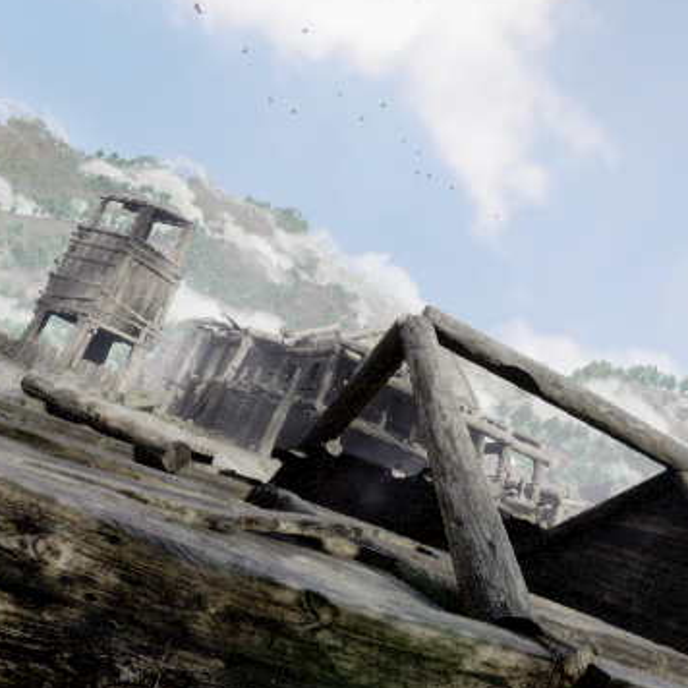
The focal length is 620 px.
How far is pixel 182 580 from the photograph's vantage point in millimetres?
2784

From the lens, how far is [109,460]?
5085 millimetres

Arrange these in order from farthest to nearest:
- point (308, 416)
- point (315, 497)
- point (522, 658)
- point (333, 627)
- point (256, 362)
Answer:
point (256, 362) > point (308, 416) > point (315, 497) > point (522, 658) > point (333, 627)

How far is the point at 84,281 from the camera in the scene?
27.0 m

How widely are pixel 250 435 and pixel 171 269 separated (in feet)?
33.2

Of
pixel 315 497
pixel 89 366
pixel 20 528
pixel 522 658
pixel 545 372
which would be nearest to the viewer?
pixel 20 528

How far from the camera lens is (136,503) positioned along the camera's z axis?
3.82 m

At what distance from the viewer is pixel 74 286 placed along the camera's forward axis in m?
27.4

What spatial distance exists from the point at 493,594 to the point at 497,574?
17 centimetres

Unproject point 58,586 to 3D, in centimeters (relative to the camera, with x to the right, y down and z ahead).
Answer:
(-120, 103, 264)

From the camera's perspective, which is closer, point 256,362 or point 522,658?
point 522,658

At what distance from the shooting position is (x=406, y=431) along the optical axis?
26852 millimetres

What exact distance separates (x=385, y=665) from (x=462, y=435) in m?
2.88

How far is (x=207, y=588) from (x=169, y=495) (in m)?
1.45

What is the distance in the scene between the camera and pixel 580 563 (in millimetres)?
9970

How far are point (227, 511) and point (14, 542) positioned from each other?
1.69 metres

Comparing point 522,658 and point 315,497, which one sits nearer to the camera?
point 522,658

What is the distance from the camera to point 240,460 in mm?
19790

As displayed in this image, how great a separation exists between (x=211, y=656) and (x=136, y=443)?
6.55 metres

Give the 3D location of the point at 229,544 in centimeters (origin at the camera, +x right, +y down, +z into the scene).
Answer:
(-69, 123, 376)

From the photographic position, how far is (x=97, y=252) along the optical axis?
1090 inches

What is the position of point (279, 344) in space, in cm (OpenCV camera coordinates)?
(-295, 12, 2929)

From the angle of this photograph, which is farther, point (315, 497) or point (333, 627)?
point (315, 497)
